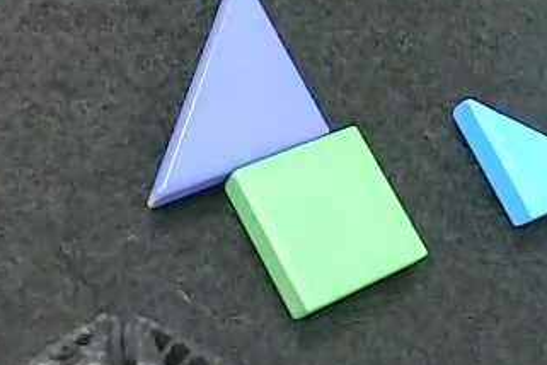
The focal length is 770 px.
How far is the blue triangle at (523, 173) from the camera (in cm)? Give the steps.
True size ~ 2.3 cm
Opposite edges: (504, 211), (543, 134)
Size in pixels = sqrt((543 - 504)**2 + (211 - 134)**2) = 86 px
Distance = focal length * true size / size in pixels = 770 * 2.3 / 86 = 20.6 cm
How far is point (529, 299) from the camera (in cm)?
19.1
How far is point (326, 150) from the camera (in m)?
0.179
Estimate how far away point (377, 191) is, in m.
0.179
